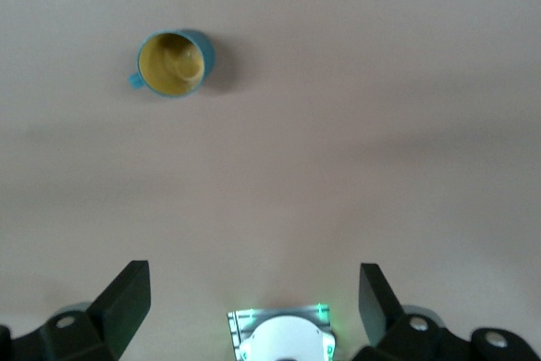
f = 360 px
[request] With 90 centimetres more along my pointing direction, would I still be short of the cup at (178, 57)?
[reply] No.
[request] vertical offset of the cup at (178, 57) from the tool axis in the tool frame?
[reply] Up by 13.7 centimetres.
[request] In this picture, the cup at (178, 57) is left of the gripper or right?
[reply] Left.
